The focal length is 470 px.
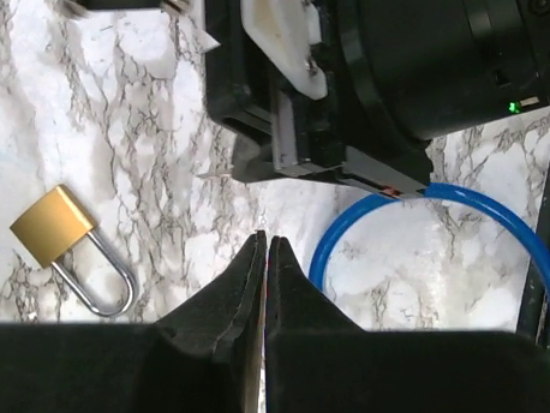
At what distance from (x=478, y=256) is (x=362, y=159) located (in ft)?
0.907

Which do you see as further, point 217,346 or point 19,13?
point 19,13

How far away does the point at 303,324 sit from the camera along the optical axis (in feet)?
0.263

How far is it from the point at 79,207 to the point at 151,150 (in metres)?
0.074

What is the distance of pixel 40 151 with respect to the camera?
1.300 ft

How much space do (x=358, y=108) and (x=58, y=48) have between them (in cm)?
34.0

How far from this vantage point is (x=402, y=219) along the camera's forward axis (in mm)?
374

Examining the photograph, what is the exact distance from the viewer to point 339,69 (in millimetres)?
129

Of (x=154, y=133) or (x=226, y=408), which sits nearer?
(x=226, y=408)

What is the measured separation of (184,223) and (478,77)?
0.302 metres

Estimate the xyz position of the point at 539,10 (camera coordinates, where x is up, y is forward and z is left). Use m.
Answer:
(0.047, 0.108, -0.063)

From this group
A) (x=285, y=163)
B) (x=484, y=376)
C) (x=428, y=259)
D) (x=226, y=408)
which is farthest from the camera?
(x=428, y=259)

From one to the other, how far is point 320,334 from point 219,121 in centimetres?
10.5

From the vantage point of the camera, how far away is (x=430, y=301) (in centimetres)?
37.8

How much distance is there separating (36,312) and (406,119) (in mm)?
384

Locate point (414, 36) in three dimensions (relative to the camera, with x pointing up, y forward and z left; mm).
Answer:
(46, 124, -38)

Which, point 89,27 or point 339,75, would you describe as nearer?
point 339,75

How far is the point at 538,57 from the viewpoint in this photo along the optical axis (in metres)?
0.113

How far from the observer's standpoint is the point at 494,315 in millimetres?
374

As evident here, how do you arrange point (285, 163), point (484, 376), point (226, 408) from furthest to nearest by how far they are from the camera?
point (285, 163)
point (226, 408)
point (484, 376)

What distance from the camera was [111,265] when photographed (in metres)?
0.400

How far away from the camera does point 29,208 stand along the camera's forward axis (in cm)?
38.6

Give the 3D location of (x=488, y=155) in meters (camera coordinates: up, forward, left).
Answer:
(0.040, 0.362, -0.168)
